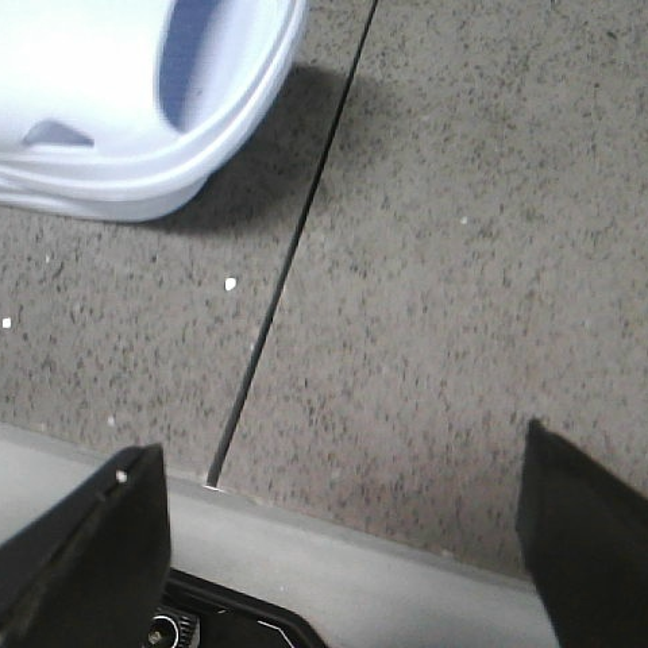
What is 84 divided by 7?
12
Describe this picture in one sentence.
A pale, slipper-like item lies on a speckled grey-brown tiled floor, with dark gripper fingers reaching in from the bottom corners.
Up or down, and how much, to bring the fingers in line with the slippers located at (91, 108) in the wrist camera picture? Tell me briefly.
Should be 53 millimeters up.
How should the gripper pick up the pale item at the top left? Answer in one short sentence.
Grip it gently by its rim or upper strap and lift it straight up.
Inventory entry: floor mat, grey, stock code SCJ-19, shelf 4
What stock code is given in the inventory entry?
SCJ-19
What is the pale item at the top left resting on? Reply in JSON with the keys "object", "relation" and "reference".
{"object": "pale slipper-like item", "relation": "on", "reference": "speckled floor"}
